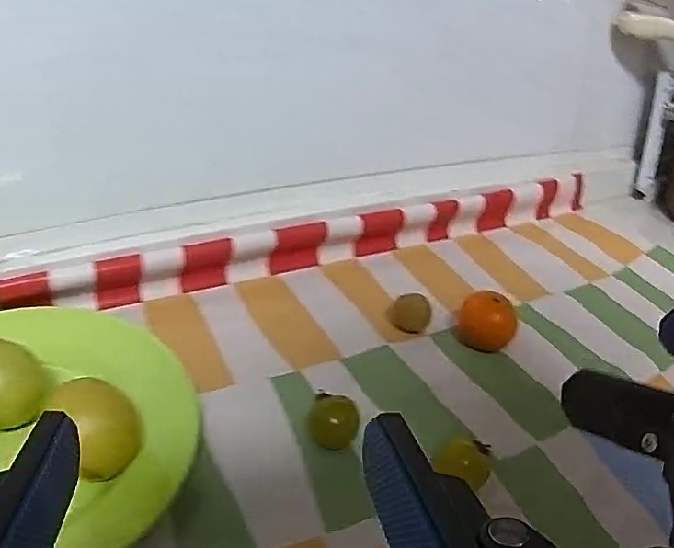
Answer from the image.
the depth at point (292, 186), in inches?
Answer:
Looks like 17.4 inches.
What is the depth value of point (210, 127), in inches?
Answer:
The depth is 15.2 inches.
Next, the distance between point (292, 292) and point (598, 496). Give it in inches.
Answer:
The distance is about 10.2 inches.
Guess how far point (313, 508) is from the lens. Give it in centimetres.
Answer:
The camera is 25.8 centimetres from point (313, 508).
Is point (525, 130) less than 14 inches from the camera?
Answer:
No
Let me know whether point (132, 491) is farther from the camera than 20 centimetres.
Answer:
Yes
